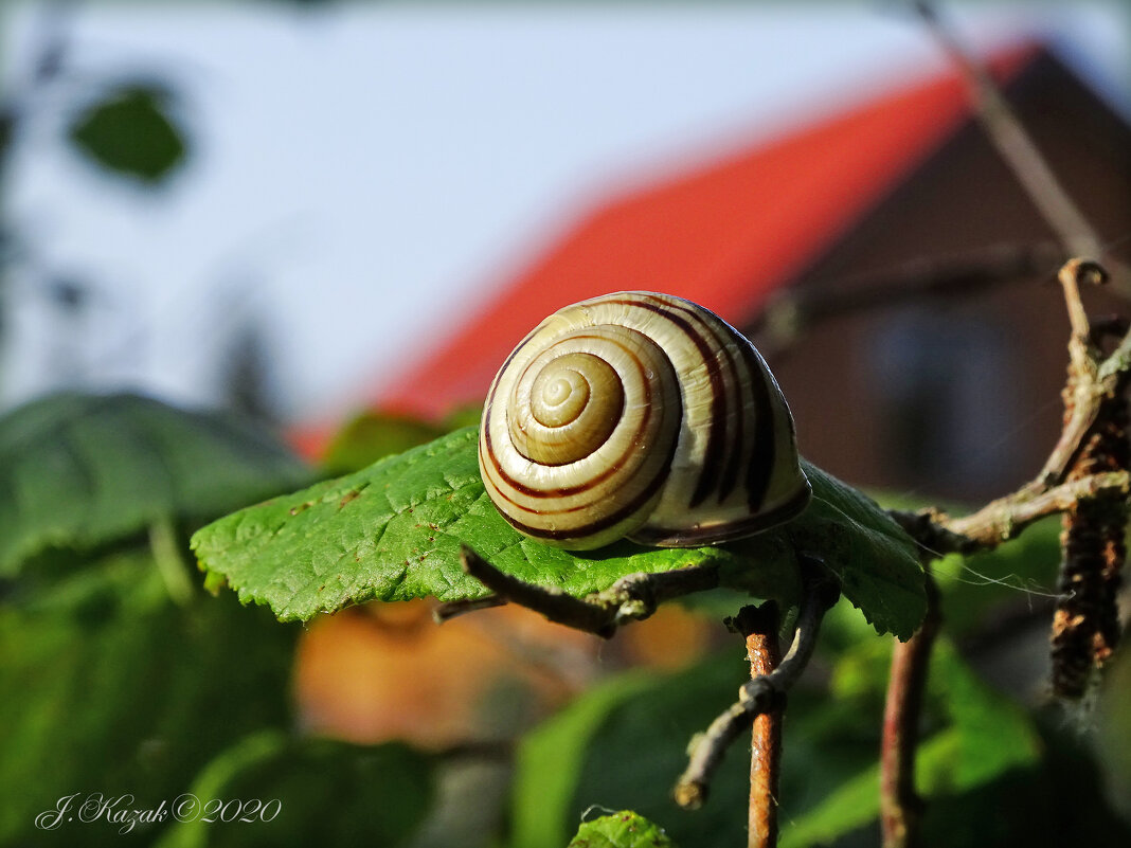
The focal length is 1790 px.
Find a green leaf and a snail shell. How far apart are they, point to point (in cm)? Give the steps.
Green leaf: pixel (452, 506), depth: about 12.6 cm
Snail shell: pixel (638, 430), depth: about 13.1 cm
Difference across the image: about 1.4 cm
Depth difference = 13.1 - 12.6 = 0.5 cm
Straight-line distance = sqrt(difference across the image^2 + depth difference^2) = sqrt(1.4^2 + 0.5^2) = 1.5 cm
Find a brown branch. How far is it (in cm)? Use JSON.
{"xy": [755, 696], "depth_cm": 10.2}
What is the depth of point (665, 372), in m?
0.131
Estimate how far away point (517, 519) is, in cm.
12.5
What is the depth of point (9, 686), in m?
0.196
